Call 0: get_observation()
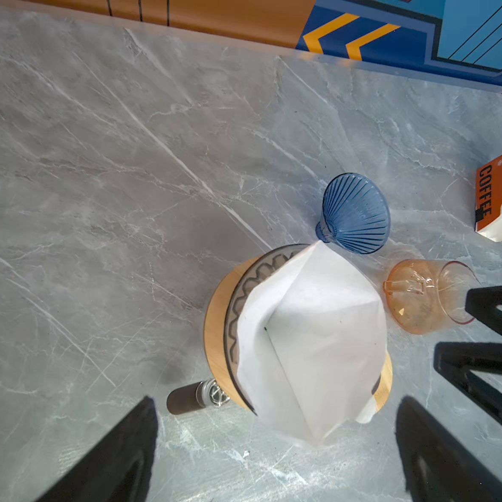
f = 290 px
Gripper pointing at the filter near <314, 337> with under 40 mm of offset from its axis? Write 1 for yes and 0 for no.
0
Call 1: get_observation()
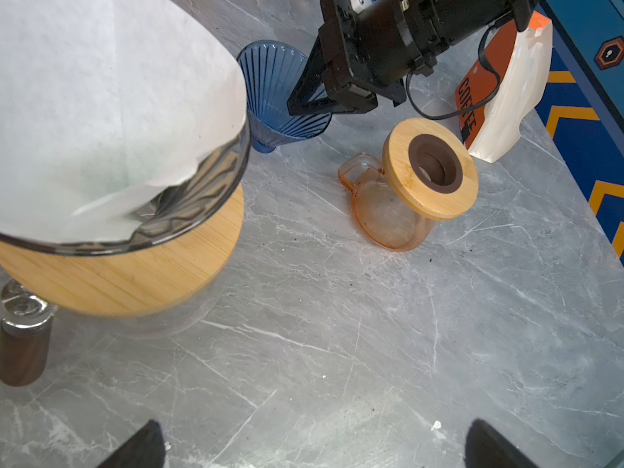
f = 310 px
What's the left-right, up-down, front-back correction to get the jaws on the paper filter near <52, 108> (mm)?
Left: 111 mm, then up: 82 mm, then forward: 86 mm
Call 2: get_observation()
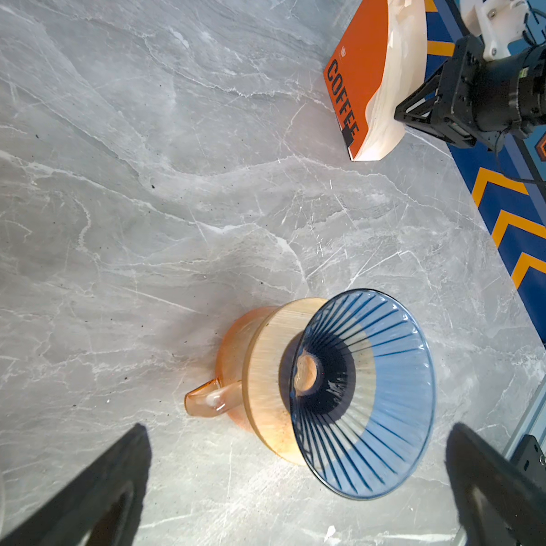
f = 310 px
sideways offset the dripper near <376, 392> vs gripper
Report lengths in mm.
Right: 51 mm
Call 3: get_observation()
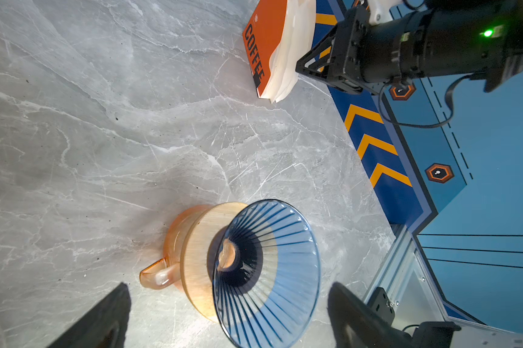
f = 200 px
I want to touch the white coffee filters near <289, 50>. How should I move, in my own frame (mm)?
Right: 93 mm, then up: 111 mm, then forward: 296 mm
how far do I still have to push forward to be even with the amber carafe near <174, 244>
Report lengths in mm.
111 mm
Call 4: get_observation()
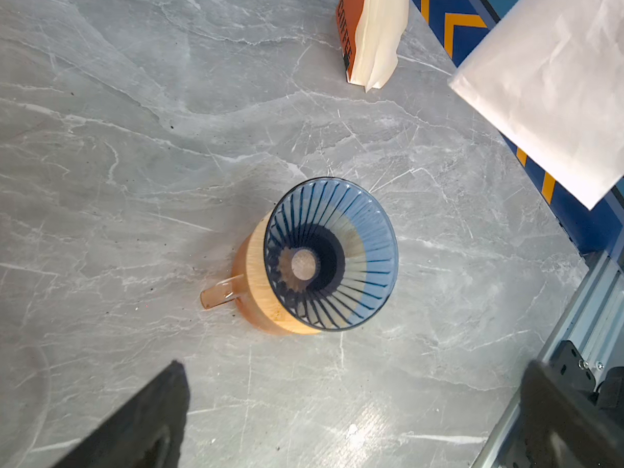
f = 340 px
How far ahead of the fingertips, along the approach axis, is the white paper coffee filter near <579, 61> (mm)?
116 mm
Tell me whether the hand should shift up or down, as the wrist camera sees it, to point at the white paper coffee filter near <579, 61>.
Up
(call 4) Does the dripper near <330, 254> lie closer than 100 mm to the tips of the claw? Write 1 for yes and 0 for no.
0
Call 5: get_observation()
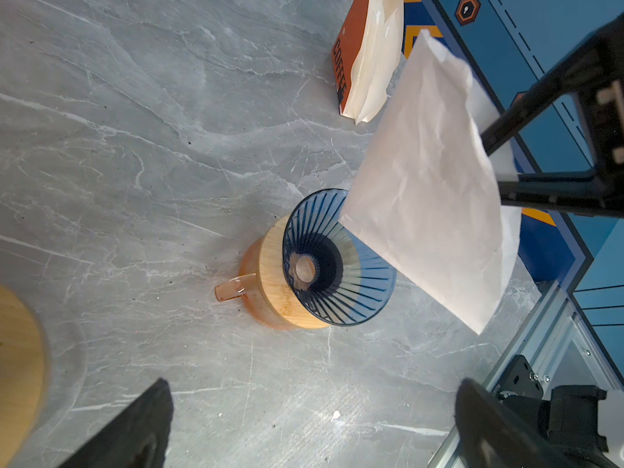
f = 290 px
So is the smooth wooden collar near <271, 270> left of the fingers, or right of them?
Left
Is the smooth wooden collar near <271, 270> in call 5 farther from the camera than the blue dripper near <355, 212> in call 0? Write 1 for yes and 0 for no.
0
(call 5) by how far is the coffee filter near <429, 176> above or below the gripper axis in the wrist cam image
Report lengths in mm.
Up: 45 mm
